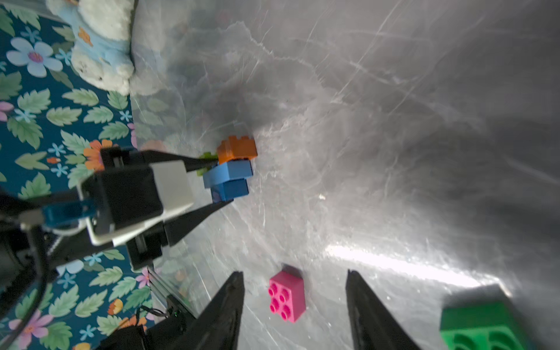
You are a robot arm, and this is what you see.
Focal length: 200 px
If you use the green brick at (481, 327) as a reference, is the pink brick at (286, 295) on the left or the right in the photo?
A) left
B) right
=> A
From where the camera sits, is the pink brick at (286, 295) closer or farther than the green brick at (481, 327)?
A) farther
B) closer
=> A
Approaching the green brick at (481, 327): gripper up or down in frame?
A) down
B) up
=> A
